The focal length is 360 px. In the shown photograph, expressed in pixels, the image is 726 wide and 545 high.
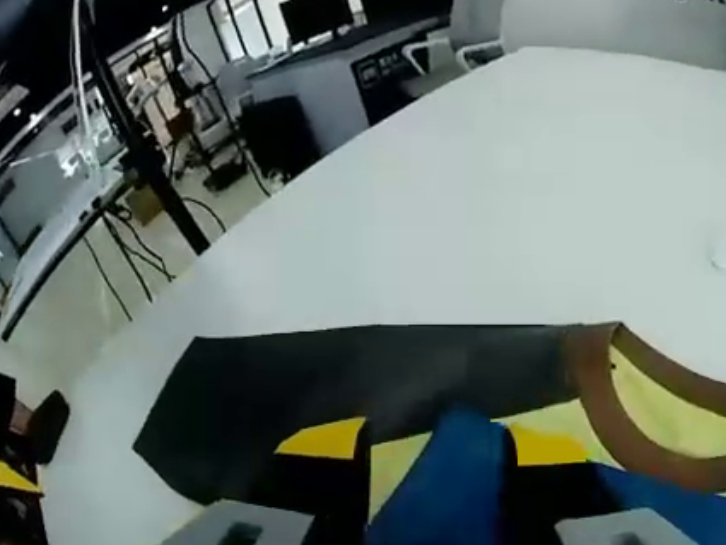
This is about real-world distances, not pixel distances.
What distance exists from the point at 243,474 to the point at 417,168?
1.048 feet

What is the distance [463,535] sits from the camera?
0.387ft

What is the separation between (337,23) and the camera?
221.8cm

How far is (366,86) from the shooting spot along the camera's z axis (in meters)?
1.747

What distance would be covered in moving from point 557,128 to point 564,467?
0.380m

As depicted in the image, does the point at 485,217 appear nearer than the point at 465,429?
No

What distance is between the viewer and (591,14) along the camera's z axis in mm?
1449

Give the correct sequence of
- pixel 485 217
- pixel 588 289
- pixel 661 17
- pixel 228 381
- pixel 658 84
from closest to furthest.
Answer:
pixel 588 289 < pixel 228 381 < pixel 485 217 < pixel 658 84 < pixel 661 17

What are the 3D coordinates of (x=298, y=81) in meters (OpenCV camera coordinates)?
(-0.438, -1.147, 1.956)

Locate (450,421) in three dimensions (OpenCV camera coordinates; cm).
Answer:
(4.0, 7.3, 16.1)

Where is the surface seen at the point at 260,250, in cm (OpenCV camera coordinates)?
(-10.4, -2.2, 35.5)

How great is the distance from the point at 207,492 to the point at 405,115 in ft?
1.682

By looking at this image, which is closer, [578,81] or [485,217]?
[485,217]

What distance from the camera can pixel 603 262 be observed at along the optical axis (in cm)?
19.8

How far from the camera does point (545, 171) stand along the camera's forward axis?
0.288m

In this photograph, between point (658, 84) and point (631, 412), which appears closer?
point (631, 412)

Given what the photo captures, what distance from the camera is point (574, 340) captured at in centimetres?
16.1

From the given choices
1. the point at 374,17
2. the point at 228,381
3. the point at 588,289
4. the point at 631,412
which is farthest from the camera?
the point at 374,17

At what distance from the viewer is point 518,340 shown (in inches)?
6.93

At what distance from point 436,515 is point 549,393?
7.9 centimetres

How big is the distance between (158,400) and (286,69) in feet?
7.212

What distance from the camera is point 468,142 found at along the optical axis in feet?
1.225

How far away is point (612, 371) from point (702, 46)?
7.768 feet
